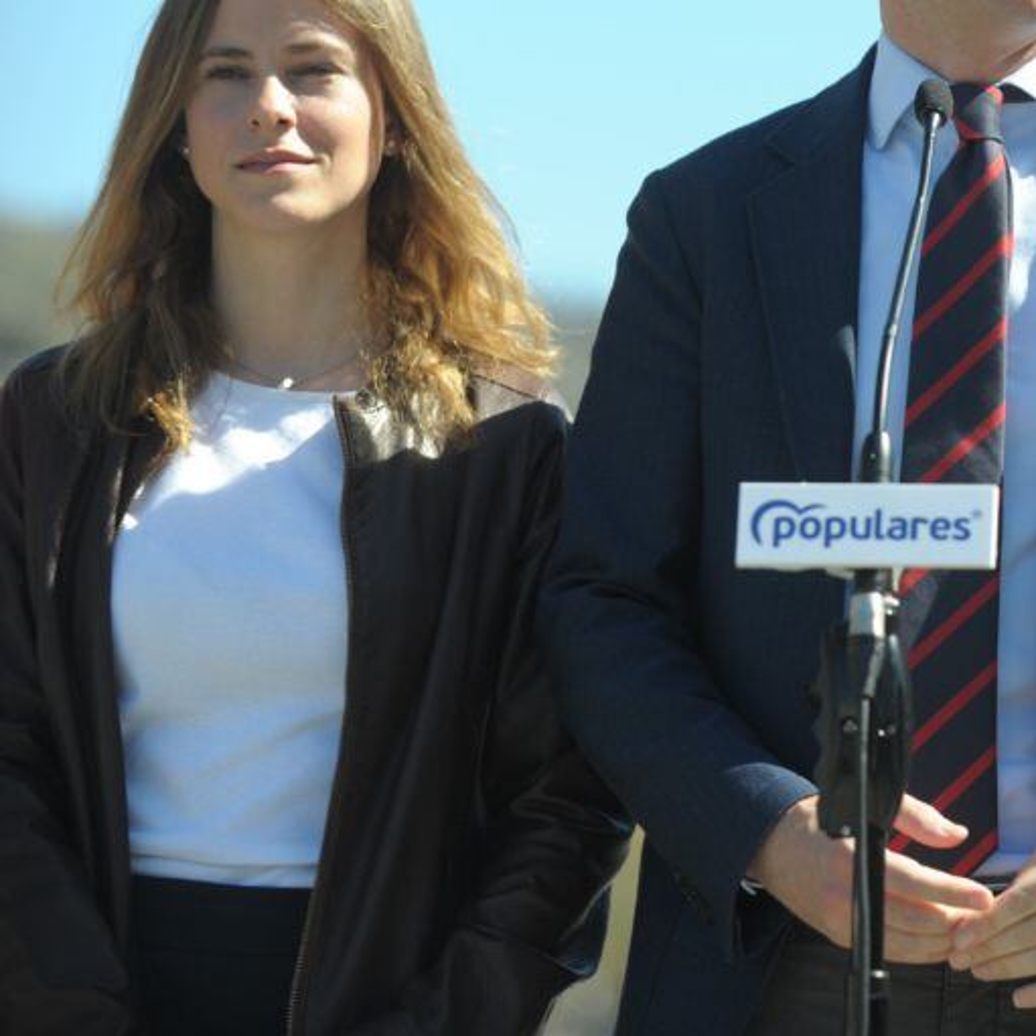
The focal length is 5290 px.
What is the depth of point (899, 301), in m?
5.059
